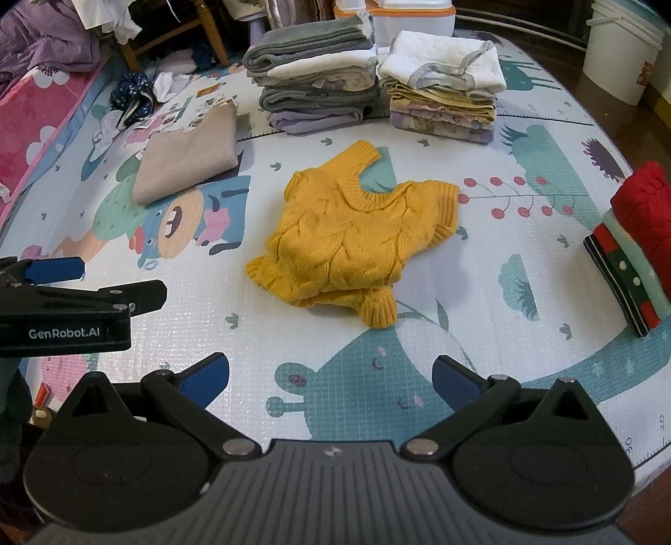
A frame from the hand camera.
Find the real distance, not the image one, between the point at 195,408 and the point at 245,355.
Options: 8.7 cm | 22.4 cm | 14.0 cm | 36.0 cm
36.0 cm

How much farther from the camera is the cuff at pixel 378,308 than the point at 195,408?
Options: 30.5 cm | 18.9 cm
30.5 cm

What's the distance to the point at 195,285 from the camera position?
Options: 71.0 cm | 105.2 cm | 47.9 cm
47.9 cm

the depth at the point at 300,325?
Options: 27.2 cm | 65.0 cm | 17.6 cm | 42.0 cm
42.0 cm

